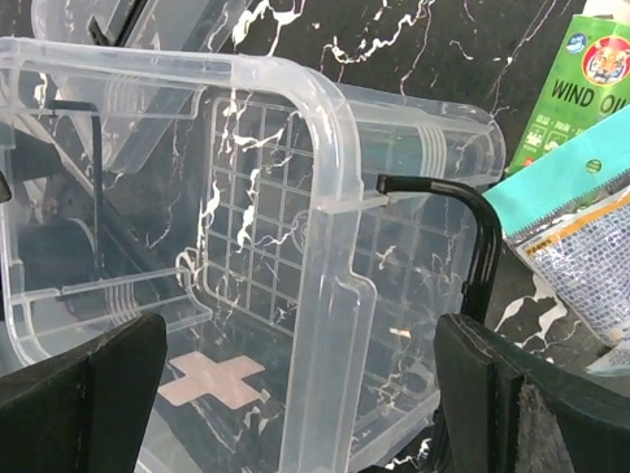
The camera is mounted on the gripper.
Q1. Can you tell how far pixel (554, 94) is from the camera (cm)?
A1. 17.9 centimeters

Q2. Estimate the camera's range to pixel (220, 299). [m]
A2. 0.350 meters

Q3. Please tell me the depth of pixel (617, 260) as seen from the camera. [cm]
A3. 17.6 centimeters

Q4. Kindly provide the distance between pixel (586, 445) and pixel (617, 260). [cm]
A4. 13.5 centimeters

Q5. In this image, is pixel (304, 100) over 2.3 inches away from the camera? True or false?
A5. true

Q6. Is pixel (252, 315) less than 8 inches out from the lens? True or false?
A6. false

